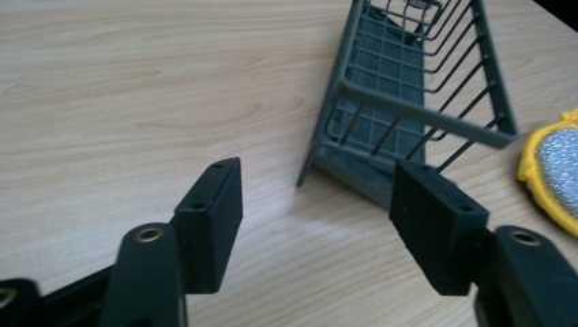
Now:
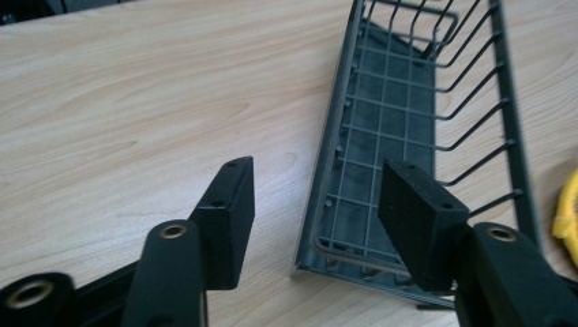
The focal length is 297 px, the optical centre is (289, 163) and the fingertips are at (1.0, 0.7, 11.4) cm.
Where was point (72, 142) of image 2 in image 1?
[100, 64]
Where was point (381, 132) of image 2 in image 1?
[377, 92]
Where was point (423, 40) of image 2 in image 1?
[413, 30]
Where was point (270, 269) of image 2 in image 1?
[277, 179]
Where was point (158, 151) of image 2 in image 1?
[180, 81]
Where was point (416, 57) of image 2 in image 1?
[407, 45]
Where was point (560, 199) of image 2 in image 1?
[524, 149]
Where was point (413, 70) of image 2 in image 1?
[405, 50]
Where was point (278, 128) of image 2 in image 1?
[288, 78]
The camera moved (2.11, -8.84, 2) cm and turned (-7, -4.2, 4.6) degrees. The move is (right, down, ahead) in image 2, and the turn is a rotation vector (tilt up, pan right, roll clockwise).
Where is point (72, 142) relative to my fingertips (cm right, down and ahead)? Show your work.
In image 1: (100, 64)
Lens distortion: small
Without the rotation = (100, 64) rotated by (7, 4.2, -4.6) degrees = (113, 42)
Parallax in y = 42 − 142 = -100 px
Pixels from centre = 42 − 163 = -121 px
Depth = (focal length × move down − pixels from centre × move ahead) / parallax = (297 × (-8.84) − (-121) × 2) / (-100) = (-2625.48 − (-242)) / (-100) = -2383.48 / (-100) = 23.8 cm
Right of the camera = (x − centre x) × depth / focal length = (72 − 289) × 23.8 / 297 = -17.4 cm
Down from the camera = (y − centre y) × depth / focal length = (142 − 163) × 23.8 / 297 = -1.7 cm
From the fingertips = (right, down, depth) − fingertips = (-17.4, -1.7, 23.8) − (1.0, 0.7, 11.4) = (-18.4, -2.4, 12.4) cm
Would the fingertips close on that exact spot? no
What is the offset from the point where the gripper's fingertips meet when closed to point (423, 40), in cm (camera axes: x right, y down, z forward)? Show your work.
In image 1: (413, 30)
Lens distortion: small
Without the rotation = (413, 30) rotated by (7, 4.2, -4.6) degrees = (435, -34)
Parallax in y = -34 − 40 = -74 px
Pixels from centre = -34 − 163 = -197 px
Depth = (focal length × move down − pixels from centre × move ahead) / parallax = (297 × (-8.84) − (-197) × 2) / (-74) = (-2625.48 − (-394)) / (-74) = -2231.48 / (-74) = 30.2 cm
Right of the camera ≈ 13.8 cm
Down from the camera ≈ -12.7 cm
From the fingertips = (right, down, depth) − fingertips = (13.8, -12.7, 30.2) − (1.0, 0.7, 11.4) = (12.8, -13.4, 18.8) cm
Would the fingertips close on that exact spot? no
